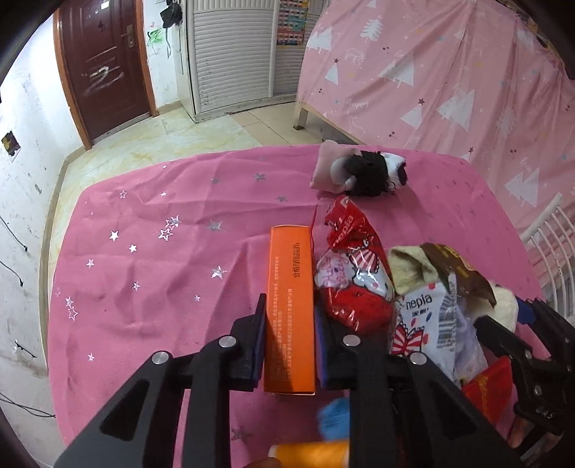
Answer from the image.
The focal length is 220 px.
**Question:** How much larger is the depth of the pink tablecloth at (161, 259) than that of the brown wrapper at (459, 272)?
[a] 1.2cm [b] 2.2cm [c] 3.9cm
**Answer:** c

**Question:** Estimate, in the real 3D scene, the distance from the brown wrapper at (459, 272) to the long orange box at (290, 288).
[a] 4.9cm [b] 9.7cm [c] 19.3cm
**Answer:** b

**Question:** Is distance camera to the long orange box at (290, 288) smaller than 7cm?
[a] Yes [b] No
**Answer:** b

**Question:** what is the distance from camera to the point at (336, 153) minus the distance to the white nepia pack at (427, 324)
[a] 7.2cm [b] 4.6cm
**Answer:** a

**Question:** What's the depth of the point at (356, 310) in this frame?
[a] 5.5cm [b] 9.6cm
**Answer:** b

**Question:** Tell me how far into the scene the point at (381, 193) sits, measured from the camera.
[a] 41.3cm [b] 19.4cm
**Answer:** b

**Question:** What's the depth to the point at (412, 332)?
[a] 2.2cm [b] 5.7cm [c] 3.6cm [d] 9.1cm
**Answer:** d

